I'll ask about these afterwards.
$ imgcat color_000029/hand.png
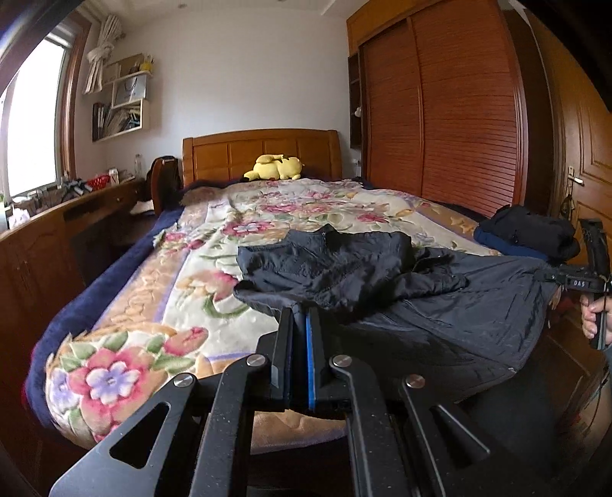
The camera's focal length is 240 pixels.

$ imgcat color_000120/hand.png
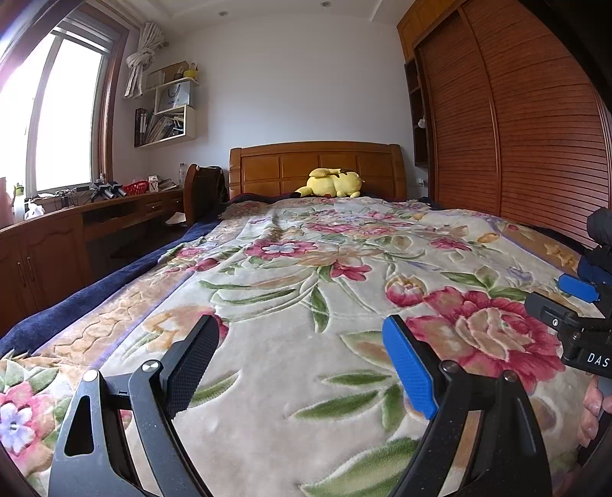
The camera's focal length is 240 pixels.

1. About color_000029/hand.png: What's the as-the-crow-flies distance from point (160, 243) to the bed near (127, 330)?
508 mm
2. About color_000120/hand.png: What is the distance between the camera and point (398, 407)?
165 mm
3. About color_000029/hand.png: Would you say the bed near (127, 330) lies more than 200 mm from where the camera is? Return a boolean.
true
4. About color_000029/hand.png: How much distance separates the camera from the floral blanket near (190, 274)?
561 mm
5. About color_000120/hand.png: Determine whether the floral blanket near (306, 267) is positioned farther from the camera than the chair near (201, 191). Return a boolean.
false
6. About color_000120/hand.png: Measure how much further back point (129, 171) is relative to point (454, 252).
938 mm
